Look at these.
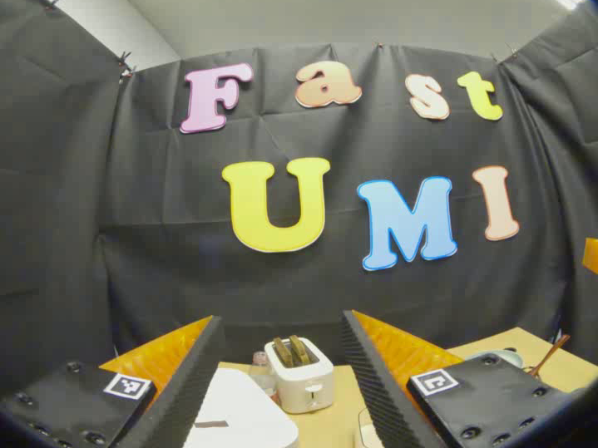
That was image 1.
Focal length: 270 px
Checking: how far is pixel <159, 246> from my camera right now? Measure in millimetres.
Approximately 865 millimeters.
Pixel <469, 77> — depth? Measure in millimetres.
Depth: 865 millimeters.
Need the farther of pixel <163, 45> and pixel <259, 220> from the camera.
Pixel <163, 45> is further away.
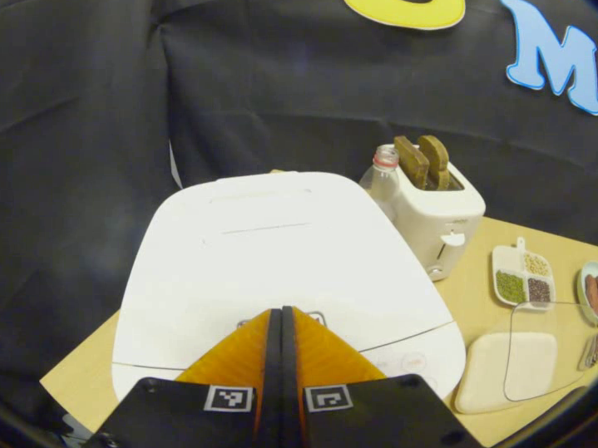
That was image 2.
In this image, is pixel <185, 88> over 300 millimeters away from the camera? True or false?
true
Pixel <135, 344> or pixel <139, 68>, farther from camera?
That would be pixel <139, 68>.
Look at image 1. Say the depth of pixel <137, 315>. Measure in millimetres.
It's 842 millimeters away.
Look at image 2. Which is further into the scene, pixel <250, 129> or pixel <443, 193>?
It's pixel <250, 129>.
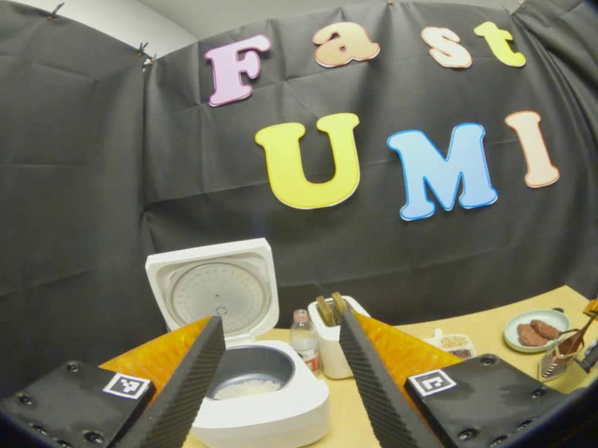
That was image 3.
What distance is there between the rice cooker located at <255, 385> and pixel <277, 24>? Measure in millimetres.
Around 1471 millimeters.
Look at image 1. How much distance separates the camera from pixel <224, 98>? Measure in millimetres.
Somewhere near 929 millimeters.
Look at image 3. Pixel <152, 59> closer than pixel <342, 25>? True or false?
false
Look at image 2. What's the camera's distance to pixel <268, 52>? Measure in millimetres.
About 539 millimeters.
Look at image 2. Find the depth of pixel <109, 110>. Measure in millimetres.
I'd say 525 millimeters.
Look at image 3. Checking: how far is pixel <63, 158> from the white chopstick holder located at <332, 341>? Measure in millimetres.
Looks like 1038 millimeters.
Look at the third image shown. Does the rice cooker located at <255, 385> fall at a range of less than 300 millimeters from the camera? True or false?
false
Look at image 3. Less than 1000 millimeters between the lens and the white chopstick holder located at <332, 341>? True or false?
true
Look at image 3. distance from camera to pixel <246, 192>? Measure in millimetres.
It's roughly 931 millimeters from the lens.
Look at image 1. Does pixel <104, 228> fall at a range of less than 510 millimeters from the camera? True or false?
false
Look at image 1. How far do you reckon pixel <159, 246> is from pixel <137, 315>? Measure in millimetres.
348 millimeters or so.
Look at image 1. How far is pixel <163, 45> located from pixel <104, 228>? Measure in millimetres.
2512 millimeters or so.
